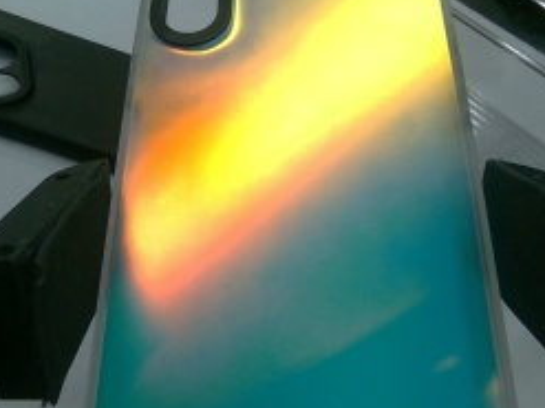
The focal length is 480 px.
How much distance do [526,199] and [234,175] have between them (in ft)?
0.17

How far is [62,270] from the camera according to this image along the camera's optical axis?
72 millimetres

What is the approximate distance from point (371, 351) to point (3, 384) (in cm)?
5.6

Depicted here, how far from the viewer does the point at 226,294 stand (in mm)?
75

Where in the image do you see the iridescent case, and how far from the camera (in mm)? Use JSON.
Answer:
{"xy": [296, 206], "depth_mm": 80}

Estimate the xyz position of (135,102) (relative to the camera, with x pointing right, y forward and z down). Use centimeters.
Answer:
(-2.5, 8.6, -1.9)

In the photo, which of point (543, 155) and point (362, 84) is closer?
point (362, 84)

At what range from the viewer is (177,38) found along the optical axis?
9.0 centimetres

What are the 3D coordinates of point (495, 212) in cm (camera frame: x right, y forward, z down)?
(4.2, 9.4, 0.2)

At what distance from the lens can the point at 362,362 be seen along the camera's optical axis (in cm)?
7.3

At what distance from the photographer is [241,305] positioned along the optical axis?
7.5 centimetres

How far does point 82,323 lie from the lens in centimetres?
8.1

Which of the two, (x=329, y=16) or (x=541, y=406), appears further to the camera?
(x=541, y=406)

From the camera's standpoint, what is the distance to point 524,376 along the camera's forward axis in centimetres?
19.8

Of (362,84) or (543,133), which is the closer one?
(362,84)

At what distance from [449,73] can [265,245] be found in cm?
4.7

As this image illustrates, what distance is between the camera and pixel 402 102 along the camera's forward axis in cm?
8.6
